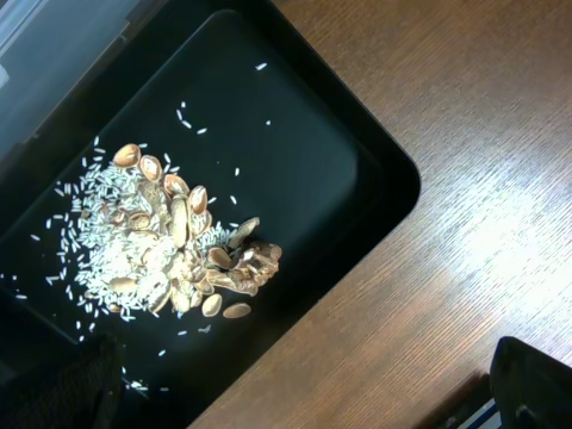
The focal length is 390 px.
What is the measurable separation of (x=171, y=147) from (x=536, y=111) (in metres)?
0.266

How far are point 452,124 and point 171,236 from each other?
21.6 centimetres

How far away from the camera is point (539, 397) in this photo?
74 mm

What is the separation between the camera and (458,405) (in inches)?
12.61

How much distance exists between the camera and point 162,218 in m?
0.270

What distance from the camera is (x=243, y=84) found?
10.29 inches

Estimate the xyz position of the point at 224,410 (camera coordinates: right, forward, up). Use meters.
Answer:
(-0.048, 0.309, -0.156)

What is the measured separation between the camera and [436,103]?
0.891ft

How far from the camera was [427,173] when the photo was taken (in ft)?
0.921

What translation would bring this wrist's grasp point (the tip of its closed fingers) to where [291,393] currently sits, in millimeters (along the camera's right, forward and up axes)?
(0, 215, -109)

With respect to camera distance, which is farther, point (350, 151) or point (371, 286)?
point (371, 286)

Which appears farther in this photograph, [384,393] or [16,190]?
[384,393]

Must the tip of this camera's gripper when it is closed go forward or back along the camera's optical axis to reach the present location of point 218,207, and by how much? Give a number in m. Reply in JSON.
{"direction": "forward", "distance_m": 0.180}

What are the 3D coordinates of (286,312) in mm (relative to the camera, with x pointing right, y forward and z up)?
(1, 276, -70)

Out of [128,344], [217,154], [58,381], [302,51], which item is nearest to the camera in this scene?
[58,381]

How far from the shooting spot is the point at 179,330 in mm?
291

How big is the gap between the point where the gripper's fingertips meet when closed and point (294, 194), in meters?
0.189

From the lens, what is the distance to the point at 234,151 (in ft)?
0.883

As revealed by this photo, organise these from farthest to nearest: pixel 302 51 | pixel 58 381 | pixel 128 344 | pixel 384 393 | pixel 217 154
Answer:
pixel 384 393 > pixel 128 344 > pixel 217 154 > pixel 302 51 > pixel 58 381

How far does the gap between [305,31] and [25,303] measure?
0.894 ft

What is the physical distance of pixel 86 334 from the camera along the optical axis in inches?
11.35

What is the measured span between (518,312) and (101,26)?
373mm

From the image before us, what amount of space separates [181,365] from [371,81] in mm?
251

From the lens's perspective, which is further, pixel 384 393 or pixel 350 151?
pixel 384 393

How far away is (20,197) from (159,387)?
0.167 m

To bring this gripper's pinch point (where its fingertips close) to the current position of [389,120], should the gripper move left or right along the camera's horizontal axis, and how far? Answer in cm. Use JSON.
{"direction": "right", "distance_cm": 6.9}

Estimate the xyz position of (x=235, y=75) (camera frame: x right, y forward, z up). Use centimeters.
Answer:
(-3.4, 26.0, 9.3)
